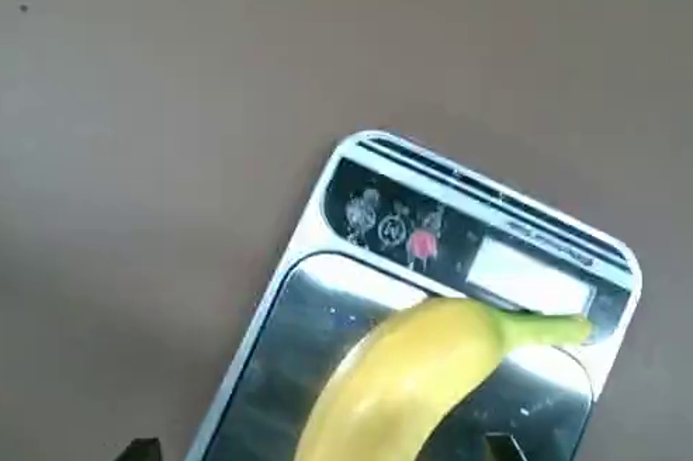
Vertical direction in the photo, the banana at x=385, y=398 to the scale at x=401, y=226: up.
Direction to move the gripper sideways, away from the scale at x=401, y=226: left.
